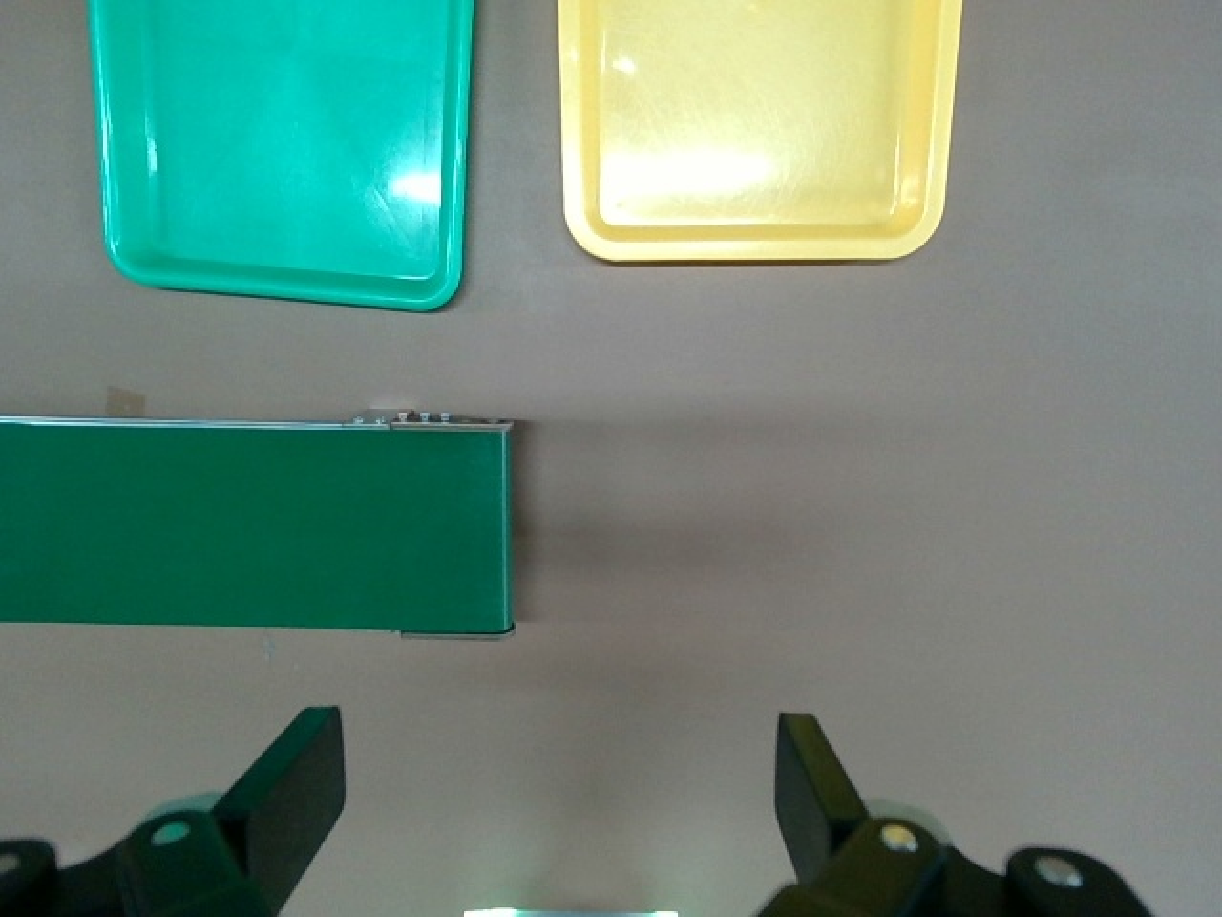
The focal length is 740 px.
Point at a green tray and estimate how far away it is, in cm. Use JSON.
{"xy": [287, 144], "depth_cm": 52.6}
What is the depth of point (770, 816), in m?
0.654
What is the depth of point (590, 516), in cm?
59.0
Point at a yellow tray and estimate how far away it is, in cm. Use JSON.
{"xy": [753, 125], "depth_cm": 52.2}
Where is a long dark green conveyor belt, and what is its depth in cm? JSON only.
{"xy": [251, 526], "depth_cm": 51.9}
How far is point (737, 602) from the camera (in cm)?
60.6
